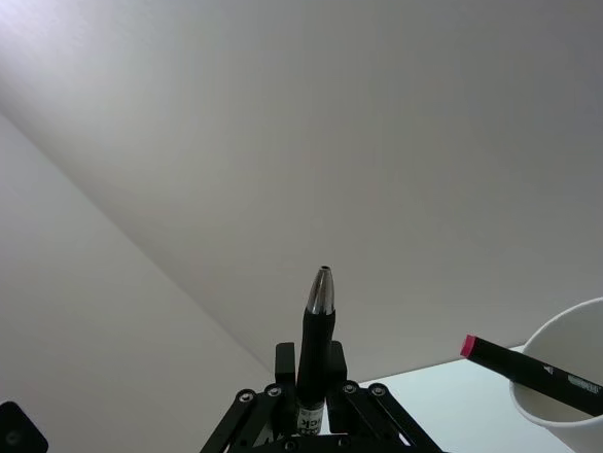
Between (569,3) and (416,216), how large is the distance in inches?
8.69

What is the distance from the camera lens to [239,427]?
0.417ft

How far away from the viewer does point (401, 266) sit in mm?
484

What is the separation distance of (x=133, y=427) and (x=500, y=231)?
60.0 centimetres

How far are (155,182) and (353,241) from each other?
0.342m

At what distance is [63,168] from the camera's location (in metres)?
0.785

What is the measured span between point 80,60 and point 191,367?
51.0 centimetres

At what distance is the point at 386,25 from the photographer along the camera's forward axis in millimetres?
325

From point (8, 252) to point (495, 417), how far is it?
2.343 feet

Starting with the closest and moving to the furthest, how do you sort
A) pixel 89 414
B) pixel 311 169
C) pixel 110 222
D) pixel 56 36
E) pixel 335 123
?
1. pixel 335 123
2. pixel 311 169
3. pixel 56 36
4. pixel 89 414
5. pixel 110 222

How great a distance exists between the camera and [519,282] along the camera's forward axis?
0.408 meters

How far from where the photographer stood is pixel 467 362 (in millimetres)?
507

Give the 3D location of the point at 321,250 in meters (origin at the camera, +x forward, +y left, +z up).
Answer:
(0.544, -0.027, -0.032)

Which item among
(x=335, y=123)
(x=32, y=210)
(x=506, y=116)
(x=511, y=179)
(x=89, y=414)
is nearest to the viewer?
(x=506, y=116)

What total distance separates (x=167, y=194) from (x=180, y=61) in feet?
0.818

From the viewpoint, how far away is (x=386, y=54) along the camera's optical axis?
0.339 meters

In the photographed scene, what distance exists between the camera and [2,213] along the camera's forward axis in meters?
0.649

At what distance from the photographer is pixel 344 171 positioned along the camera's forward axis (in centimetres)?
44.3

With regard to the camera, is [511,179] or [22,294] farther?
[22,294]

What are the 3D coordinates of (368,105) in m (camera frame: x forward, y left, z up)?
(0.377, -0.063, 0.112)

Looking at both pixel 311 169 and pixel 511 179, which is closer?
pixel 511 179

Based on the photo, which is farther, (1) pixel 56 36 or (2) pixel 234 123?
(1) pixel 56 36

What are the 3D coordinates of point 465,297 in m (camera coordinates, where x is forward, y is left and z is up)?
(0.459, -0.186, -0.080)
